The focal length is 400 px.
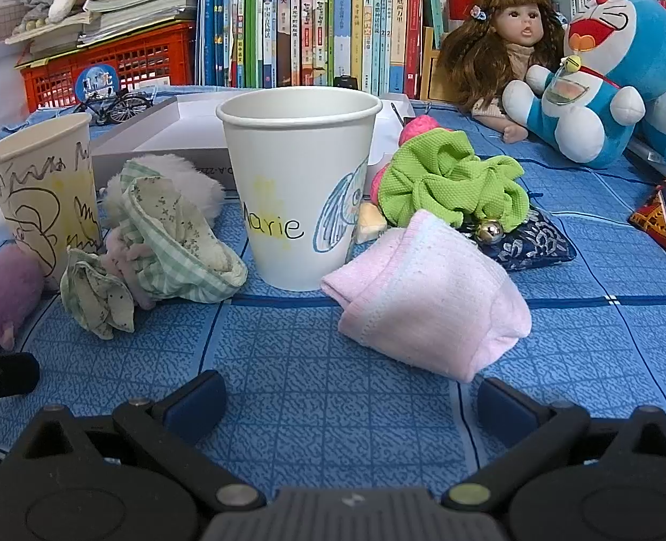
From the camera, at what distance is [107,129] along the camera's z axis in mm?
467

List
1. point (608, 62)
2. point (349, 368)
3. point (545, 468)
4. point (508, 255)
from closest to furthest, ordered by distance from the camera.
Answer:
point (545, 468)
point (349, 368)
point (508, 255)
point (608, 62)

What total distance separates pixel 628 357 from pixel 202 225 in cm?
23.1

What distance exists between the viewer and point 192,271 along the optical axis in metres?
0.151

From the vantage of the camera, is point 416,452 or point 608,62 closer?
point 416,452

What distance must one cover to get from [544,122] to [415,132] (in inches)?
11.08

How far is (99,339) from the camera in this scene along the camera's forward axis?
0.166 metres

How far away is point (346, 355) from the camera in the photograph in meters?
0.163

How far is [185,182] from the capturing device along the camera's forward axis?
0.740ft

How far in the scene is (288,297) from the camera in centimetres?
19.4

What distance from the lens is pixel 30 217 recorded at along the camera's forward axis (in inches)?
6.51

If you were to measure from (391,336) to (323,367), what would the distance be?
3.0 centimetres

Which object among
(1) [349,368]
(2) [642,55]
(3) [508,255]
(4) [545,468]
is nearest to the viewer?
(4) [545,468]

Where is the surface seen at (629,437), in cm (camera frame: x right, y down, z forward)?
(6.1, 3.4, 5.9)

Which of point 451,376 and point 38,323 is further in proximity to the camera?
point 38,323

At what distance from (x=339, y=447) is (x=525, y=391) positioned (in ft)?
0.263

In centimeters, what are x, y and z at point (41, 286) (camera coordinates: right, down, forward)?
(-16.5, 0.7, 18.0)

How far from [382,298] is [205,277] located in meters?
0.072

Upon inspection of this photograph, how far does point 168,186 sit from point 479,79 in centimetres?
44.5

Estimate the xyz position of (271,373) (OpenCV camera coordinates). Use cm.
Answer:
(-2.5, 4.1, 15.6)

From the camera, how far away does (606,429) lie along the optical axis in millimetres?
68

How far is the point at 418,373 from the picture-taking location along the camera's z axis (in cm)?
15.5

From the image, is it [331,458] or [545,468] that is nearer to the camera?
[545,468]
